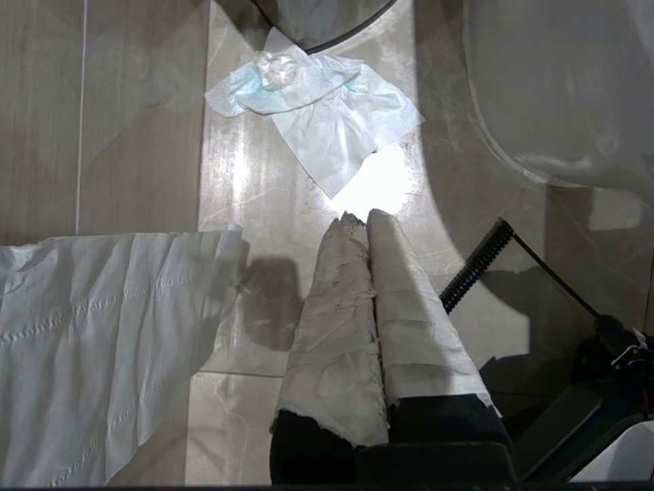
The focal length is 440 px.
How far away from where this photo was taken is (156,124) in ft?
1.49

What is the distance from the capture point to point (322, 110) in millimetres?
573

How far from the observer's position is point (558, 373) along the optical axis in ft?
1.98

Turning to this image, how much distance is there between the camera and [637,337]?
17.07 inches

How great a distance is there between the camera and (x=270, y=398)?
59.5 cm

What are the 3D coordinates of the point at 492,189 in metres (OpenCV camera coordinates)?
(0.219, -0.075, 0.589)

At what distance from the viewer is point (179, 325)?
0.23m

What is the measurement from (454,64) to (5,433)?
60.5 cm

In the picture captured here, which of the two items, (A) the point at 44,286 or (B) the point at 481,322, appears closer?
(A) the point at 44,286

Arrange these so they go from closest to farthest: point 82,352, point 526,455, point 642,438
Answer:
point 82,352 → point 642,438 → point 526,455

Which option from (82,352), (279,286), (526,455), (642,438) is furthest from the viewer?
(279,286)

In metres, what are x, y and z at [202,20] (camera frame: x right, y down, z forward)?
(-0.156, -0.282, 0.552)

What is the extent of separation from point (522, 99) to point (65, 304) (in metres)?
0.49

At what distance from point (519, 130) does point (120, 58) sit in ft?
1.41

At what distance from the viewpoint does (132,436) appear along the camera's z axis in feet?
0.62

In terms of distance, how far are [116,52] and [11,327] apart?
1.099 ft

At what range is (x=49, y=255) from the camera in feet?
0.38

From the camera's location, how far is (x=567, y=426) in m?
0.38

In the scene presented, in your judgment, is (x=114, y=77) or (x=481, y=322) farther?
(x=481, y=322)

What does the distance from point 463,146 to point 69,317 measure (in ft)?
1.79

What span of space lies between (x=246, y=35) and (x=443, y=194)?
0.34m

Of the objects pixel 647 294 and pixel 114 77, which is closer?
pixel 114 77

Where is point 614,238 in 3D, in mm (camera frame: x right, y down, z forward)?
(385, -10, 593)
